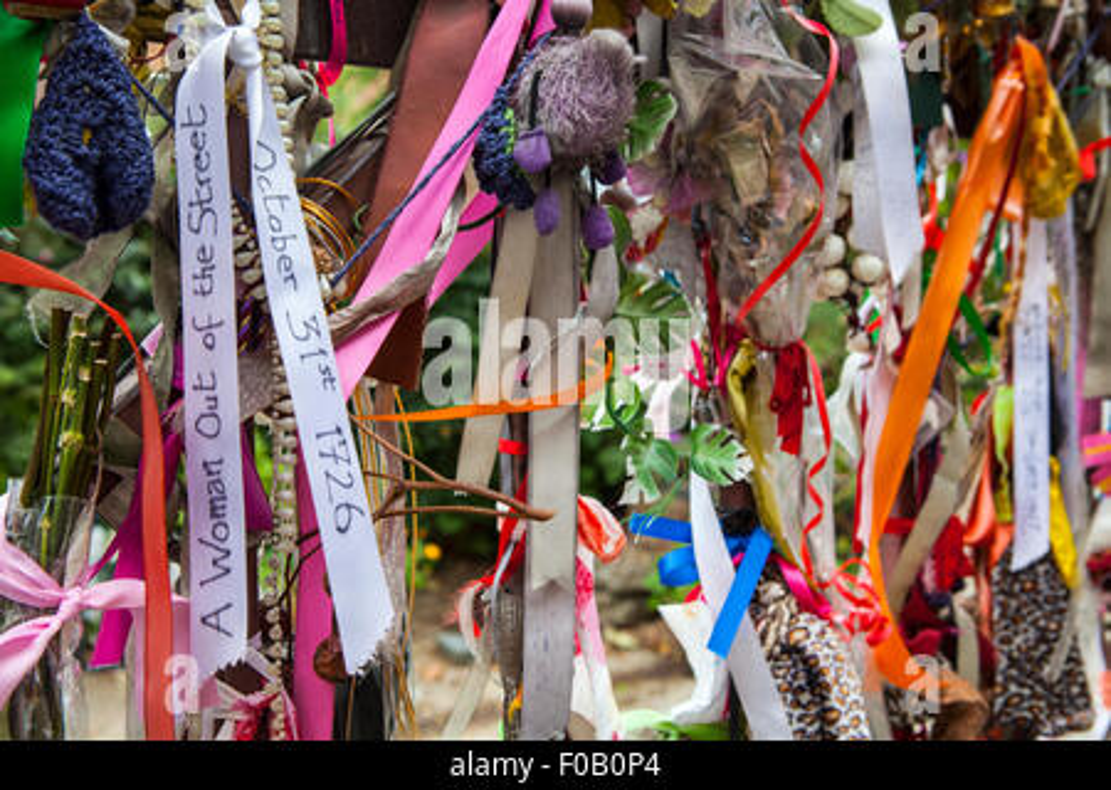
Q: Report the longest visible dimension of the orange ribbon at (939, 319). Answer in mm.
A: Looks like 326 mm.
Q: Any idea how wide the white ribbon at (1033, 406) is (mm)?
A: The white ribbon at (1033, 406): about 19 mm.
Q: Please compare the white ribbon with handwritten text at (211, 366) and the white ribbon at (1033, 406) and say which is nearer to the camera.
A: The white ribbon with handwritten text, by the look of it.
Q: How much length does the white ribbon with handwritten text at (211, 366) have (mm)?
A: It comes to about 228 mm.
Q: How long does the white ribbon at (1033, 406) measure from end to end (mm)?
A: I'd put the white ribbon at (1033, 406) at 206 mm.
